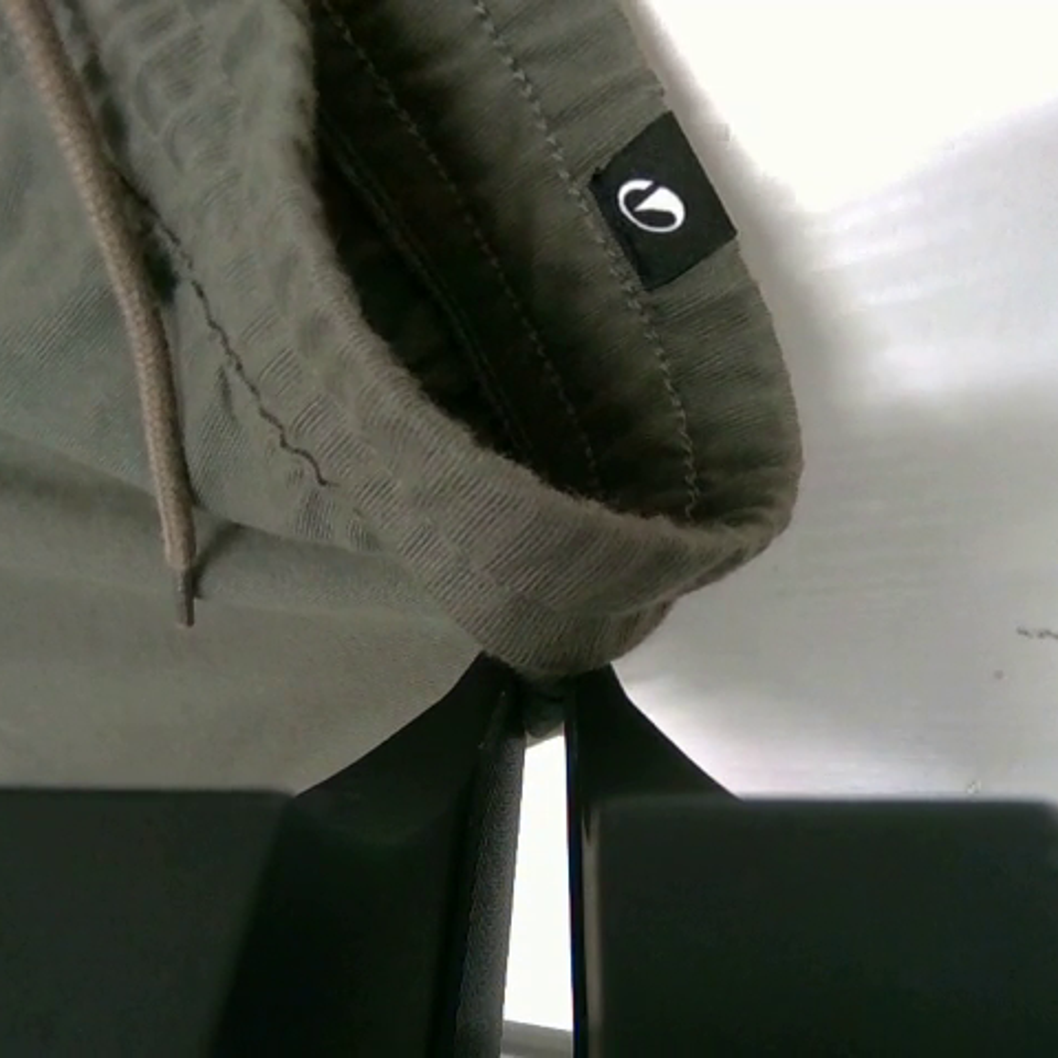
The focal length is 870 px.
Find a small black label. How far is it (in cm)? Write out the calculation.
Location: (655, 192)
Endpoints: (628, 145), (693, 263)
Apparent size = √((693 - 628)² + (263 - 145)²) = 135 px
Physical size ≈ 1.7 cm
Distance = focal length · physical size / apparent size = 870 · 1.7 / 135 = 11.0 cm
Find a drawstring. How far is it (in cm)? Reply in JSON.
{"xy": [58, 87], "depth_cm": 12.8}
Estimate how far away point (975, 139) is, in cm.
10.7
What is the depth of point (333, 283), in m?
0.12
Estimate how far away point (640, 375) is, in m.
0.12
